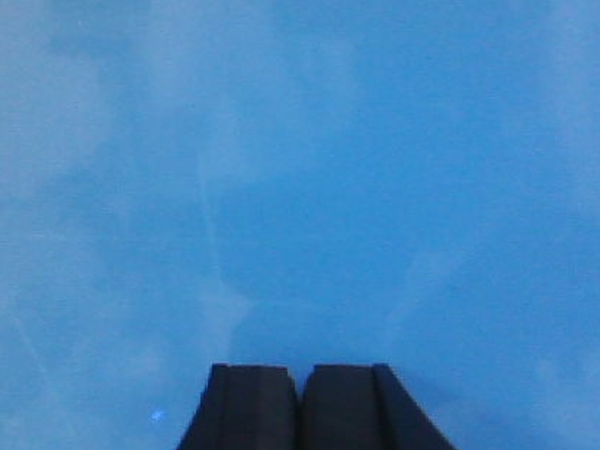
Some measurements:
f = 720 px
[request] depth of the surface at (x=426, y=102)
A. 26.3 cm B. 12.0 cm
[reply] B. 12.0 cm
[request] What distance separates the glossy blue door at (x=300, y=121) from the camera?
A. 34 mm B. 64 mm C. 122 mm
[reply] C. 122 mm
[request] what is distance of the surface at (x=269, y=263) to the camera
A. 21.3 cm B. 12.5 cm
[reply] B. 12.5 cm
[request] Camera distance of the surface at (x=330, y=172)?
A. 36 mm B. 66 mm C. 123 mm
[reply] C. 123 mm
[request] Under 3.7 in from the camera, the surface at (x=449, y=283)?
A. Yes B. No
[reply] B. No
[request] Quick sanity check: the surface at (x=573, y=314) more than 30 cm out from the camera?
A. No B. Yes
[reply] A. No
